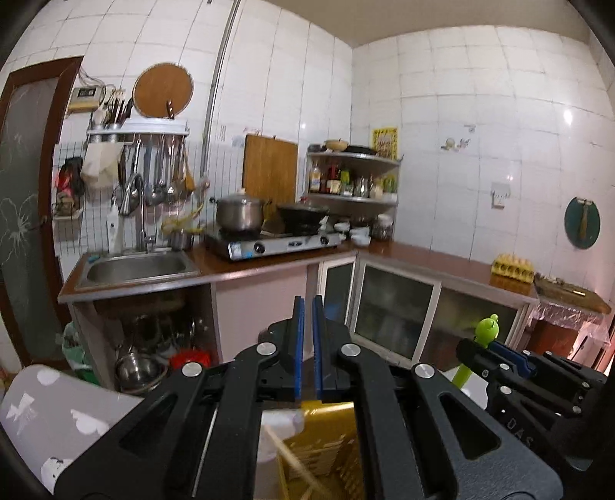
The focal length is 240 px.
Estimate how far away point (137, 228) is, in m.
1.048
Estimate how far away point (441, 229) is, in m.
1.564
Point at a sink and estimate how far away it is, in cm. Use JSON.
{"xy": [134, 267], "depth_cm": 81.4}
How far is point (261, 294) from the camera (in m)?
1.074
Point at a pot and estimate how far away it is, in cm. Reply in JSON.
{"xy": [238, 212], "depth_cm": 108.6}
